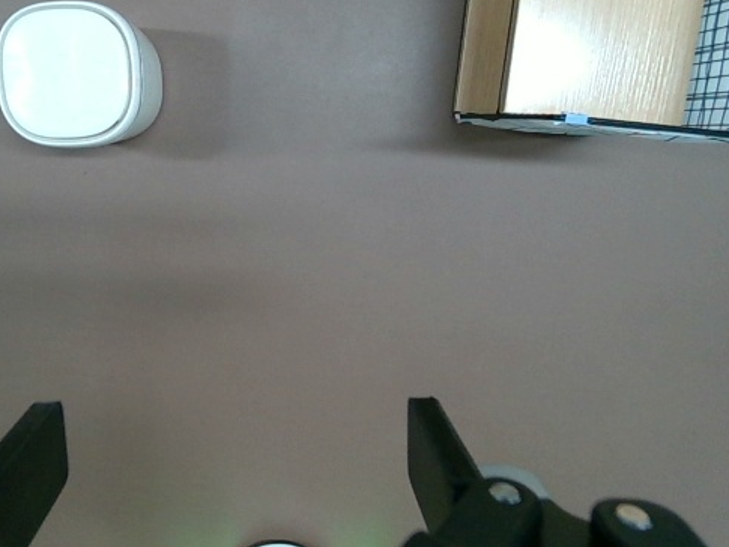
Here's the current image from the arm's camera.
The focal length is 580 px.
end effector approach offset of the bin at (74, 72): 38.2 centimetres.
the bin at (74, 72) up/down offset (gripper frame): Up 11.5 centimetres.
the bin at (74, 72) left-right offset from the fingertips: Left 17.6 centimetres.
